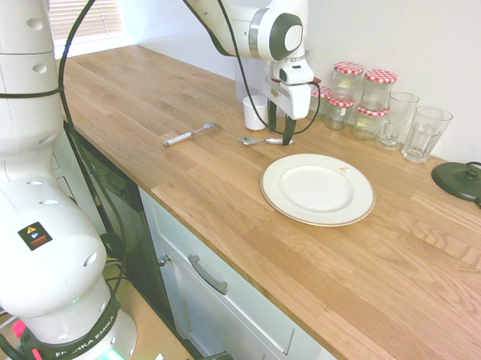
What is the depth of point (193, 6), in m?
0.510
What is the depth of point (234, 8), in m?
0.588
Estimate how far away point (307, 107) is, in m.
0.670
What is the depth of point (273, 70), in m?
0.675
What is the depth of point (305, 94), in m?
0.653
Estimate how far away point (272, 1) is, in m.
0.575
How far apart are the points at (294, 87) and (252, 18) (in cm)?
16.6
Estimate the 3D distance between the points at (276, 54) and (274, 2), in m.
0.100
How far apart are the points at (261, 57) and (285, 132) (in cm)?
21.3
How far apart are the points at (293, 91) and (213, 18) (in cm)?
21.8
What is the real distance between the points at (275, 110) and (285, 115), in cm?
9.0
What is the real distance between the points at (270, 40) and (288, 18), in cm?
5.2
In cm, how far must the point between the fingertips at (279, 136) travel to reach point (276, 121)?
4.8
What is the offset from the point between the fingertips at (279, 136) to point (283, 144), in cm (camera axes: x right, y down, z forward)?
0.4, 2.6, -4.2
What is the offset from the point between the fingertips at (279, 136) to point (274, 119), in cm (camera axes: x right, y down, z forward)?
-1.3, -5.0, 1.0
